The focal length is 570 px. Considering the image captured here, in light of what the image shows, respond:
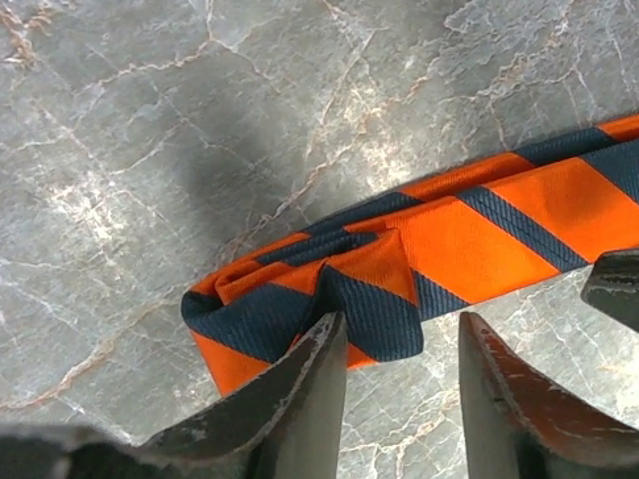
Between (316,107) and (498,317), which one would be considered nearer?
(316,107)

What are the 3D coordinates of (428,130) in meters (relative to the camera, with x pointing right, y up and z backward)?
(0.031, 0.030, -0.157)

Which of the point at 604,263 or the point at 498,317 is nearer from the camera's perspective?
the point at 604,263

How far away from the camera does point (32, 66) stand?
138 millimetres

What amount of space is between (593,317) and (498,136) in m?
0.074

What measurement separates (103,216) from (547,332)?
137mm

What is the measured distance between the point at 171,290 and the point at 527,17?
0.122m

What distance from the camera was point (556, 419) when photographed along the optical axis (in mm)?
75

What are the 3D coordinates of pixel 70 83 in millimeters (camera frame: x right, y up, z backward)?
(-56, 35, -140)

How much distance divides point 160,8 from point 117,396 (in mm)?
99

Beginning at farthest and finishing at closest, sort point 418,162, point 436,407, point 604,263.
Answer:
point 436,407 → point 418,162 → point 604,263

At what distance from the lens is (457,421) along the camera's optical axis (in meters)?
0.184

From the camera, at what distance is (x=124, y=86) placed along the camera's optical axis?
14.2cm

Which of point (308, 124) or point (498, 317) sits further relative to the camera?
point (498, 317)

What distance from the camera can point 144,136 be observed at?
14.6cm

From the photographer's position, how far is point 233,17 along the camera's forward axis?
142 mm

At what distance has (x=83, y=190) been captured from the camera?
147 mm

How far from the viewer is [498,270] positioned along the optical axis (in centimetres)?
16.1

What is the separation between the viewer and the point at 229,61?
0.144m

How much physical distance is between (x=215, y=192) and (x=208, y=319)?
33mm

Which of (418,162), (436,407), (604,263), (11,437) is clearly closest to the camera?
(11,437)

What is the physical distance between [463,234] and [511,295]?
0.110 feet

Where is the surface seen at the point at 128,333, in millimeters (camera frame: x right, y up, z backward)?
(-49, -25, -157)
